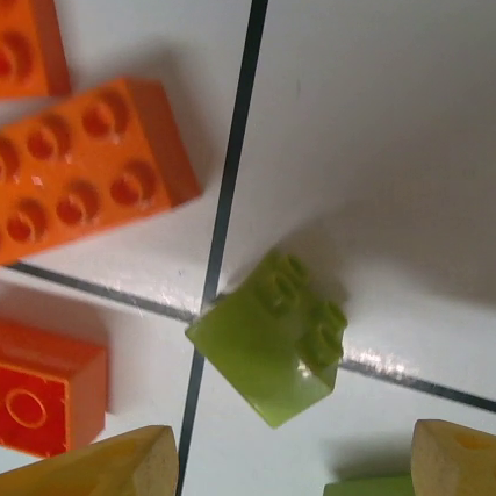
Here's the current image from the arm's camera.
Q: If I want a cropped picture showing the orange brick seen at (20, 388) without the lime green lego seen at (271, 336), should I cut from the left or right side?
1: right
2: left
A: 1: right
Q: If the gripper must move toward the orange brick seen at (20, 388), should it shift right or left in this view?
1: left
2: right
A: 1: left
